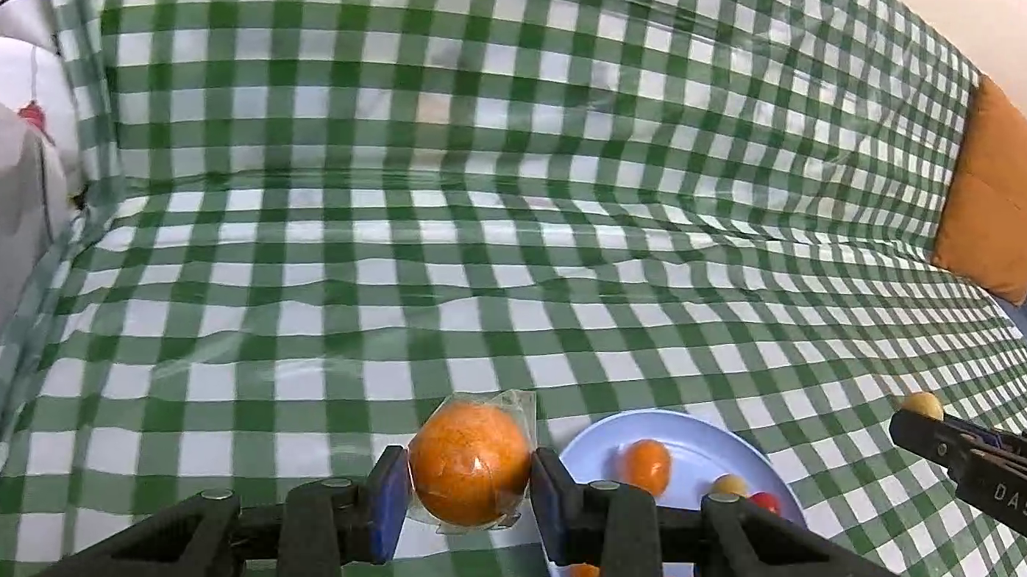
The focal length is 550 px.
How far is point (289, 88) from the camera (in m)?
0.473
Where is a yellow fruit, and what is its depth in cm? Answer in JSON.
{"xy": [922, 402], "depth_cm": 20.2}
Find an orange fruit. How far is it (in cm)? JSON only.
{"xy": [469, 455], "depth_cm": 14.4}
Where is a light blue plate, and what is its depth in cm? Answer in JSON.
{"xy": [706, 452], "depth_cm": 37.2}
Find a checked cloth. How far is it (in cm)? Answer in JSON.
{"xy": [428, 117], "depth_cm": 53.3}
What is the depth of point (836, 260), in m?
0.667
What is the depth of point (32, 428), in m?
0.267
